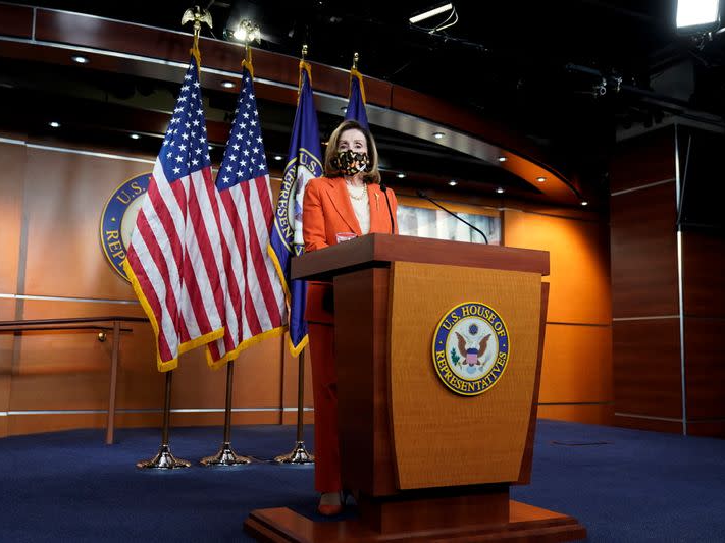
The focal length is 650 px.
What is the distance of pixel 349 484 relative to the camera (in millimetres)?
1992

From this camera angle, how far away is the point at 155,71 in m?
4.51

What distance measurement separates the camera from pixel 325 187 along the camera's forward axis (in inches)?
96.7

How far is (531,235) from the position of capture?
8.14 meters

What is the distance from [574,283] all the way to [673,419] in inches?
95.5

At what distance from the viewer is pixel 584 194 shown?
323 inches

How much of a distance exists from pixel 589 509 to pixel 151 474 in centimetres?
220

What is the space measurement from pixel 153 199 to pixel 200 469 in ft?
5.15

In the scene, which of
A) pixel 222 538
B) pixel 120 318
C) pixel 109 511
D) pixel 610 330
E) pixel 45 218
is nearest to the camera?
pixel 222 538

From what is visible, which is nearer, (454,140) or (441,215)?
(454,140)

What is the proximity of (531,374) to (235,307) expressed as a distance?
238 centimetres

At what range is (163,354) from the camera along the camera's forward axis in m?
3.67

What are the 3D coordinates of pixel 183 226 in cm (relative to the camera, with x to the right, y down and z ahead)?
(-105, -26, 381)

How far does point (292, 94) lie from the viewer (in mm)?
5032

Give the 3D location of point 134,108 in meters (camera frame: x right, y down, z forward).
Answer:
(-2.01, -1.43, 5.70)

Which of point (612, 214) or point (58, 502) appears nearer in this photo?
point (58, 502)

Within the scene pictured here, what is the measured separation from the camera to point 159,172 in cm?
379

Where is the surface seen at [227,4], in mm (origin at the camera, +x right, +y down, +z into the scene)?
(-1043, -2070, 5029)

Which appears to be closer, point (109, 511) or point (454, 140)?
point (109, 511)

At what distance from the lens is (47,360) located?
557 cm

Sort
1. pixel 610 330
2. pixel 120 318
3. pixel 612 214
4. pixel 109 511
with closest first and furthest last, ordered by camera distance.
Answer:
pixel 109 511, pixel 120 318, pixel 612 214, pixel 610 330

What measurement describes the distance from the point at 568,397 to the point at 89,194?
19.4 ft

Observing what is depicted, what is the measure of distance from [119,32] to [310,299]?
2.86 m
